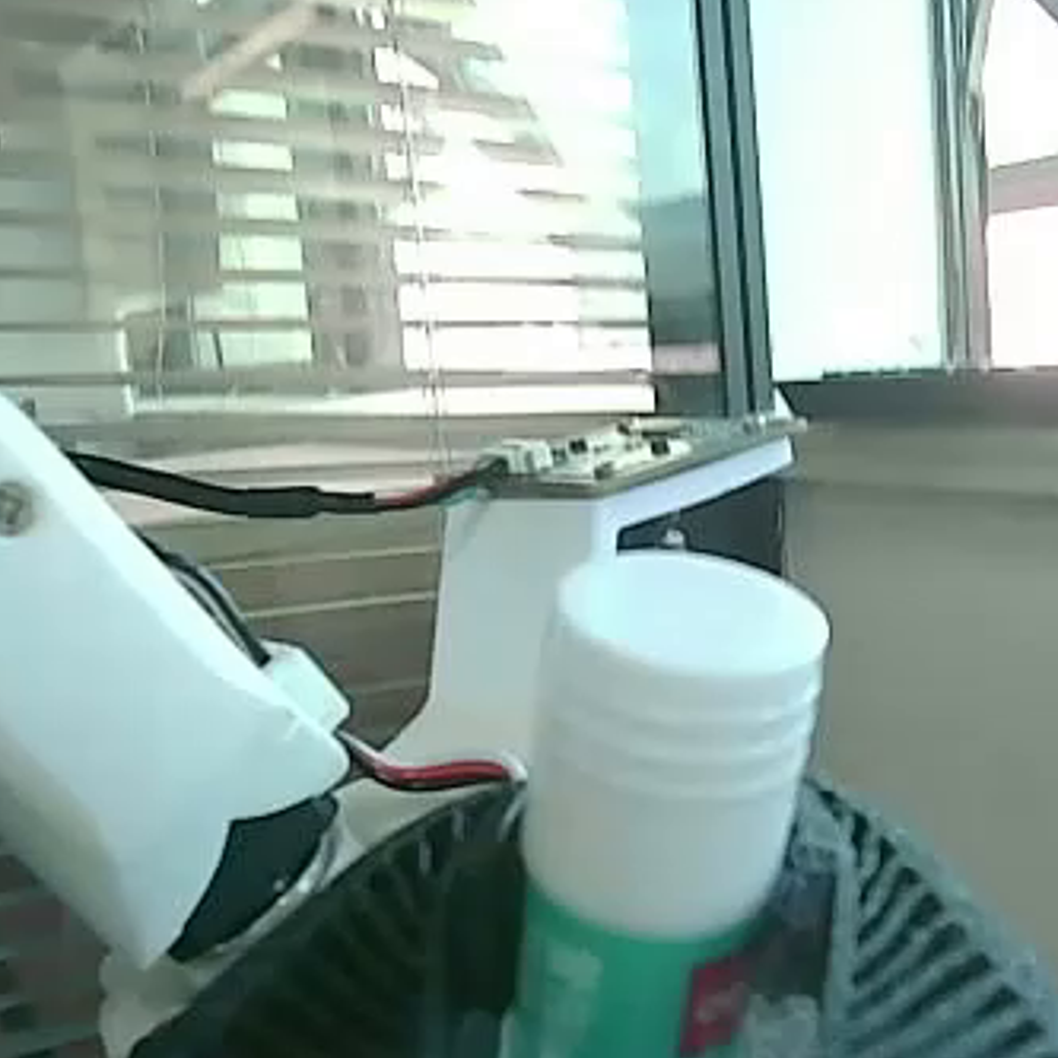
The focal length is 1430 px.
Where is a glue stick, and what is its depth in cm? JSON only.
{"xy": [633, 799], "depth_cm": 10.4}
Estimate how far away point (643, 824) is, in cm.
10.4
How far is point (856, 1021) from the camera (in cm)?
9.6
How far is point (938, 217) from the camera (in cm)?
85.0
